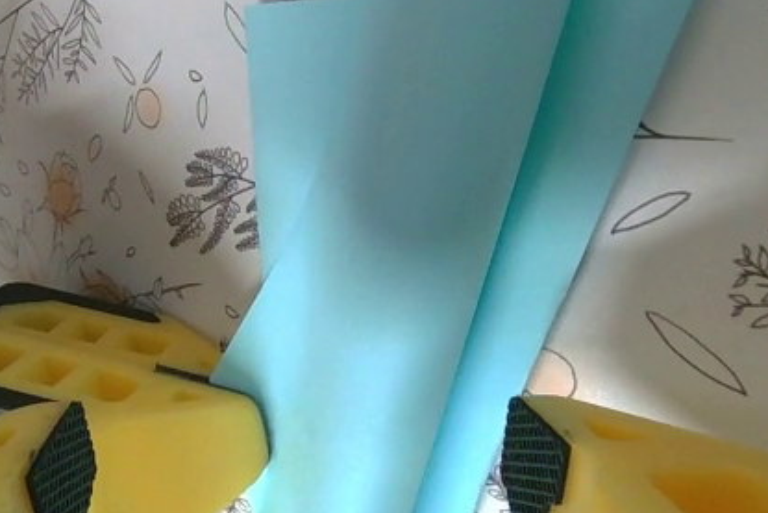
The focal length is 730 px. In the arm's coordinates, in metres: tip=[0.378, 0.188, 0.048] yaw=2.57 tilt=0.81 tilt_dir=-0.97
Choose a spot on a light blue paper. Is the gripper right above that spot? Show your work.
Light blue paper: pixel (345, 350)
Where the gripper would land: (403, 373)
Offset right in the picture ~ -0.010 m
Offset up in the picture ~ 0.001 m
Picture right, in the arm's axes = (cos(yaw), sin(yaw)) = (cos(2.57), sin(2.57)) = (-0.841, 0.541)
Picture up, in the arm's axes = (-sin(yaw), cos(yaw)) = (-0.541, -0.841)
Move = offset right * picture right + offset up * picture up = -0.010 * (-0.841, 0.541) + 0.001 * (-0.541, -0.841) = (0.008, -0.006) m
Goal = tip + move = (0.378, 0.188) + (0.008, -0.006) = (0.386, 0.182) m
Distance to move = sqrt(0.008**2 + (-0.006)**2) = 0.010 m
Lined up (within 0.02 m)? 0.010 < 0.02, so yes
